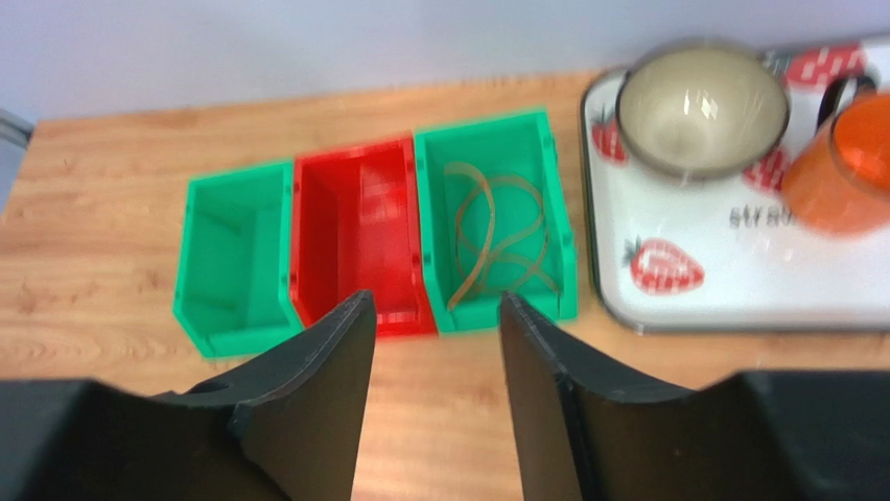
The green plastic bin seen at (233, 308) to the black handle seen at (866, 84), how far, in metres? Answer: Roughly 0.589 metres.
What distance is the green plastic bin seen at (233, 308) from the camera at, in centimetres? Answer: Roughly 47.4 centimetres.
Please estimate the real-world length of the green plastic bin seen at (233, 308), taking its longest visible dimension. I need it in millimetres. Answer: Roughly 181 millimetres.
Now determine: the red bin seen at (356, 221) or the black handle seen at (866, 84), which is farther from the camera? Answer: The red bin.
